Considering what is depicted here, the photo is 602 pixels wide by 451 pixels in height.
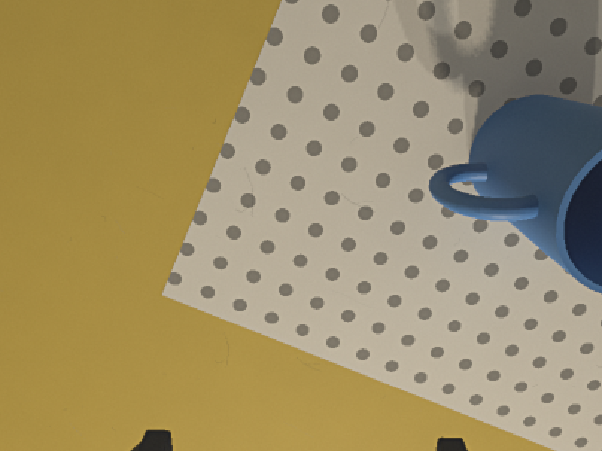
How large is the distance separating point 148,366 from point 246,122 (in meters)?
0.19

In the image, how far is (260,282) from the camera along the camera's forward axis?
13.35 inches

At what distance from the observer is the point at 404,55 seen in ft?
0.96

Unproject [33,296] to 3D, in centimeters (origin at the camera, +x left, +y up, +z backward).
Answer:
(17.9, -4.8, -34.2)

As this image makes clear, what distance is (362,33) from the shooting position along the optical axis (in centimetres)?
29.0

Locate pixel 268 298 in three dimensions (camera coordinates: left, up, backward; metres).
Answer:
(0.022, -0.049, -0.343)

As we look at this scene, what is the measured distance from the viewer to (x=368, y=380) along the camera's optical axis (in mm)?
366

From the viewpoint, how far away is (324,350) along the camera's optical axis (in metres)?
0.36

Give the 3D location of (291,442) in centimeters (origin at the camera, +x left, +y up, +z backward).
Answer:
(0.8, -16.5, -38.4)

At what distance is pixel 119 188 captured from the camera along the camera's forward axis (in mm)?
318

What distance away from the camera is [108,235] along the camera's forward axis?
32.8 cm

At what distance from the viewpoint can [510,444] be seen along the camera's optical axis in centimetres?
38.5

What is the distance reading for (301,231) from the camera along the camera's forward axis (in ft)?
1.07
